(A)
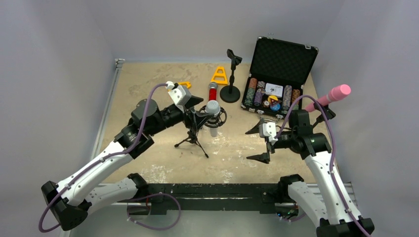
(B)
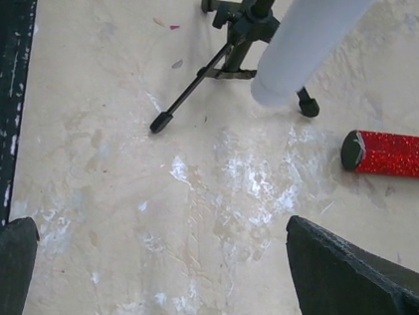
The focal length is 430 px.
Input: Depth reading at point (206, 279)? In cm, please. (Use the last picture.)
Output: 35.2
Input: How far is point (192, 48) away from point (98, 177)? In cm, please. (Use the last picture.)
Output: 16.7
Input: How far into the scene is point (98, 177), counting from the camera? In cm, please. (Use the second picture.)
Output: 36.4
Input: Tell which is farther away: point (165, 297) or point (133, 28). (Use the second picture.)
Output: point (133, 28)
